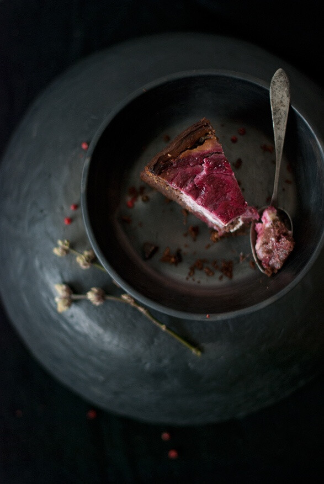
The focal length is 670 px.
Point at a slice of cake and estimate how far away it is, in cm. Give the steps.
Position in the image: (200, 179)
Edge pixels: (169, 143), (240, 225)
Apparent size = √((240 − 169)² + (225 − 143)²) = 108 px
Real size ≈ 7.1 cm
Depth = focal length × real size / apparent size = 670 × 7.1 / 108 = 44.0 cm
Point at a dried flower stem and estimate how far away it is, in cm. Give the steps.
Position in the image: (125, 298)
Edge pixels: (54, 286), (200, 350)
Apparent size = √((200 − 54)² + (350 − 286)²) = 159 px
Real size ≈ 11.2 cm
Depth = focal length × real size / apparent size = 670 × 11.2 / 159 = 47.2 cm
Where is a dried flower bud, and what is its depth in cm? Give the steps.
Position in the image: (63, 297)
Edge pixels: (62, 312), (63, 284)
Apparent size = √((63 − 62)² + (312 − 284)²) = 28 px
Real size ≈ 1.9 cm
Depth = focal length × real size / apparent size = 670 × 1.9 / 28 = 45.5 cm
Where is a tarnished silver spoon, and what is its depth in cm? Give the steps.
Position in the image: (280, 133)
Edge pixels: (265, 272), (283, 70)
Apparent size = √((283 − 265)² + (272 − 70)²) = 203 px
Real size ≈ 13.3 cm
Depth = focal length × real size / apparent size = 670 × 13.3 / 203 = 43.9 cm
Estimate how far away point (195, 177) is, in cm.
44.3
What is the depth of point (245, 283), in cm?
47.1
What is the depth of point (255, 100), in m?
0.454
